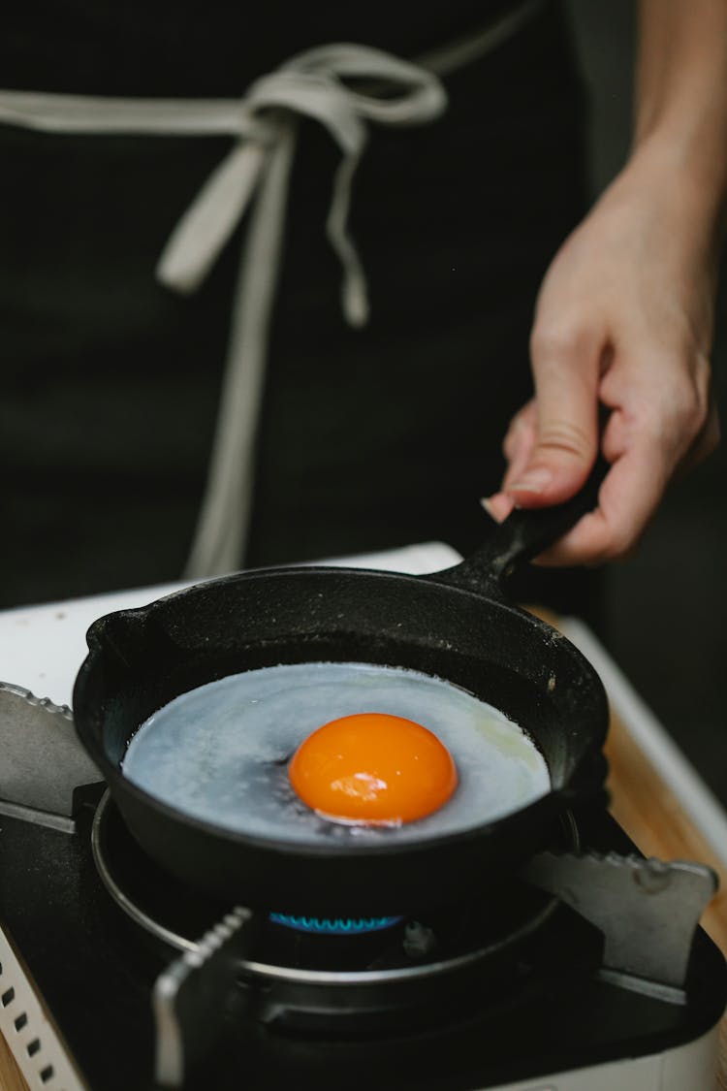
Which of the apron tie at x=266, y=237 and the cast iron skillet is at the front, depth-wise? Tell me briefly.

The cast iron skillet sits closer.

what depth is the fried egg at x=334, y=754 at
Tell me briefly.

That's 52.0 cm.

What's the physical length of the fried egg at x=334, y=754? Tell me briefly.

Estimated 12.6 cm.

Distance between the fried egg at x=334, y=754 and the gas burner at x=327, y=937 please
Tell me briefly.

approx 6.0 cm

